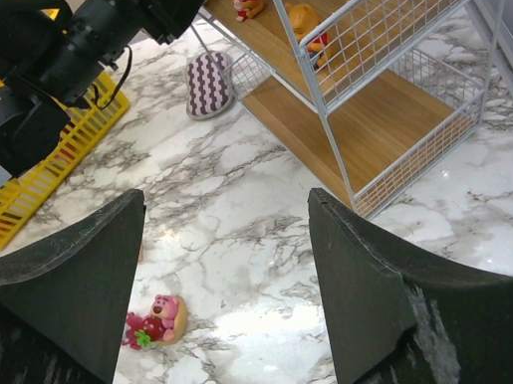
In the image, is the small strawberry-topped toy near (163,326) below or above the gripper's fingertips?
below
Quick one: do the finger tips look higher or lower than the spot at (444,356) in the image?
higher
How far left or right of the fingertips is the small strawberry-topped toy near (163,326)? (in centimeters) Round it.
9 cm to the left
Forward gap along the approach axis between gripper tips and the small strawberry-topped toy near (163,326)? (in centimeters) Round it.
6 cm
